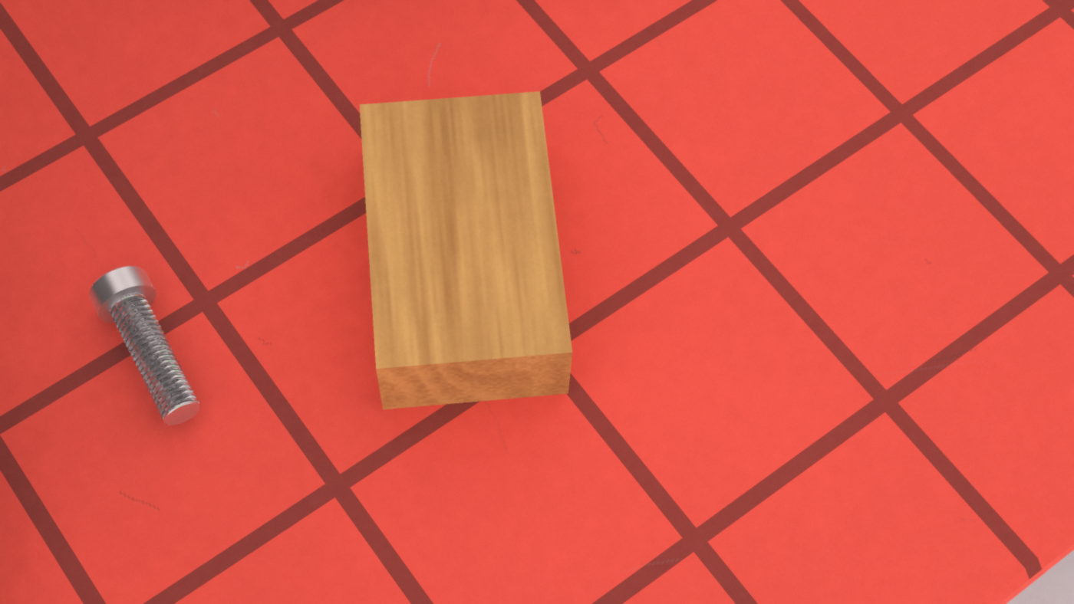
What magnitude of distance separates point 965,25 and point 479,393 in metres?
0.147

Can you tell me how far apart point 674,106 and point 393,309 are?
0.088 metres

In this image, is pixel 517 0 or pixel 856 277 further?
pixel 517 0

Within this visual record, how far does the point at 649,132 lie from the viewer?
1.146 feet

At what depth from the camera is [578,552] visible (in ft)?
1.002

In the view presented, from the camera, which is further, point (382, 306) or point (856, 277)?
point (856, 277)

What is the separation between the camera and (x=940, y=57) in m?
0.360

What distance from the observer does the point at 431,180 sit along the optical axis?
31.9cm

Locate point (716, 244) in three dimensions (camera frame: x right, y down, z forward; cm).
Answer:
(3.8, -1.2, 33.7)

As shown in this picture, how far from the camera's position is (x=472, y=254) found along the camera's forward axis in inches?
12.27

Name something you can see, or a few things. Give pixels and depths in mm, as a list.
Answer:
- bolt [145,339]: 313 mm

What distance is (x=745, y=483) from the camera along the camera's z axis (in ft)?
1.025

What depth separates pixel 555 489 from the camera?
0.311m

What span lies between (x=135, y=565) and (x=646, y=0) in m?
0.171

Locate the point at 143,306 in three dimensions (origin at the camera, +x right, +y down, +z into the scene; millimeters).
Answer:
(-80, 1, 318)

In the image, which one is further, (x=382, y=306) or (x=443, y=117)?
(x=443, y=117)

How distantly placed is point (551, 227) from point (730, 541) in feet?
0.235

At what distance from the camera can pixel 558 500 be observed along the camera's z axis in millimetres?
310
